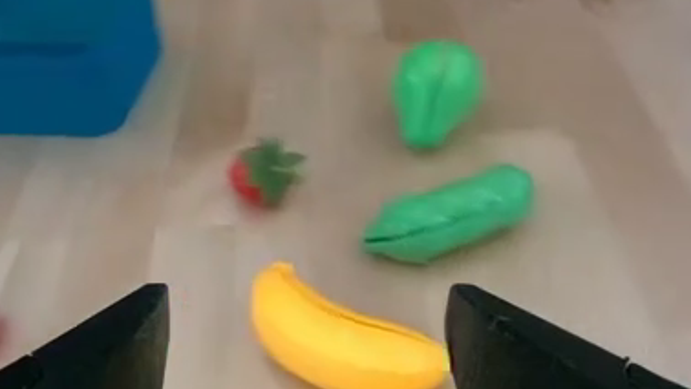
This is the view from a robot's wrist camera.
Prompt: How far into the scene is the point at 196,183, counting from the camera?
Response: It's about 34.3cm away.

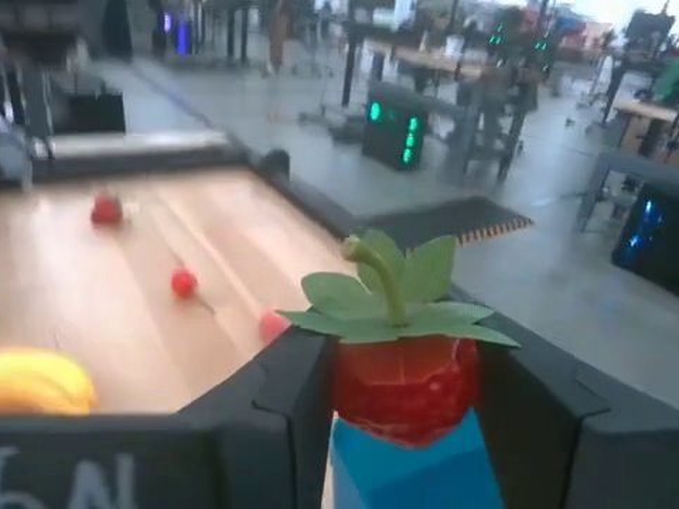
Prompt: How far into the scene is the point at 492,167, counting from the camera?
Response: It's about 384.3cm away.

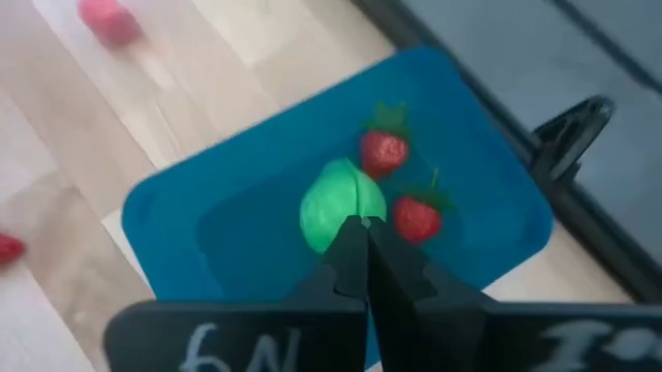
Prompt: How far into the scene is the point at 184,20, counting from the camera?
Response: It's about 25.6cm away.

